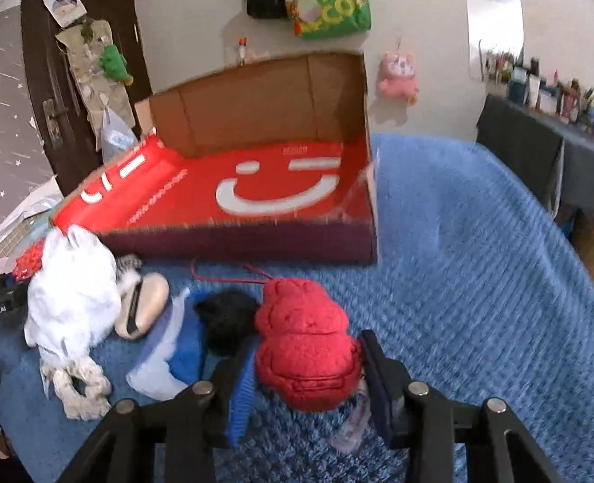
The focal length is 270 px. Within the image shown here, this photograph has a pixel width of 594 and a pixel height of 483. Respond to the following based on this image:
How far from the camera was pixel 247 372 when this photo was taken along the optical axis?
87 millimetres

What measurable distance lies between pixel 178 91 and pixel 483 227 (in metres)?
0.46

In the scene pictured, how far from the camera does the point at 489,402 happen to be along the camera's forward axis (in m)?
0.06

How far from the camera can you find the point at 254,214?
247mm

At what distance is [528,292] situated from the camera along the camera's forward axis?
0.428 ft

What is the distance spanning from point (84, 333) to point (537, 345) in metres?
0.28

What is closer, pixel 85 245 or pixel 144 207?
pixel 85 245

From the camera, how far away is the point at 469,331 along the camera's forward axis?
4.80 inches

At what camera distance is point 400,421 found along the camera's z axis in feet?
0.19

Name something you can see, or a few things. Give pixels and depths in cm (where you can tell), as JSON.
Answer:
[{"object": "white mesh puff", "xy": [73, 293]}, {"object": "blue-and-white pouch", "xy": [175, 354], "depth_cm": 12.3}, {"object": "red knitted toy", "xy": [303, 344], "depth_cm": 9.8}]

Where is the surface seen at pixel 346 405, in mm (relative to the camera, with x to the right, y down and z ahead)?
(22, 75, 107)

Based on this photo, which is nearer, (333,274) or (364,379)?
(364,379)

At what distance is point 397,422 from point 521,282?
15.1 centimetres

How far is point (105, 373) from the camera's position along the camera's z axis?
0.438 ft

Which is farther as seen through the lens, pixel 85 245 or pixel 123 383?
pixel 85 245

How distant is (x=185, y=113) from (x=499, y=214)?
0.45m

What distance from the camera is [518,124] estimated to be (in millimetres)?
649

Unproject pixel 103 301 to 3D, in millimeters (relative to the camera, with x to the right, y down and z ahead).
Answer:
(-121, 33, 135)
